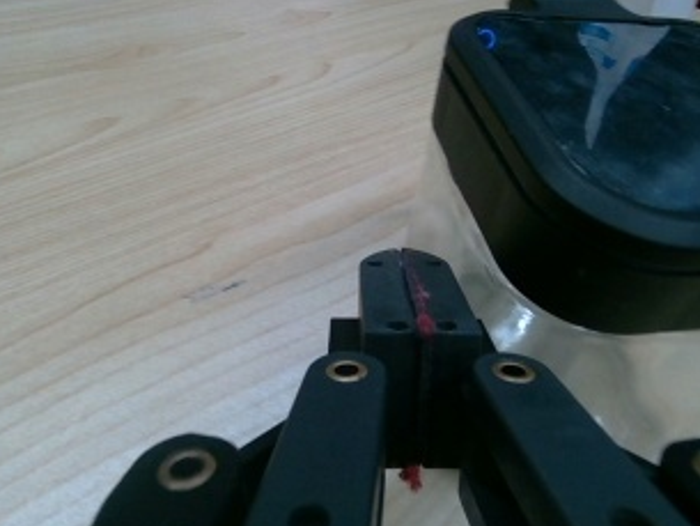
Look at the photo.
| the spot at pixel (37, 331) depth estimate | 14.4 cm |
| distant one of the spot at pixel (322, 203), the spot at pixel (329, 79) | the spot at pixel (329, 79) |
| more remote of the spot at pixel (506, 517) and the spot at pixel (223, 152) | the spot at pixel (223, 152) |
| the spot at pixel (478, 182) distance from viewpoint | 8.5 cm |
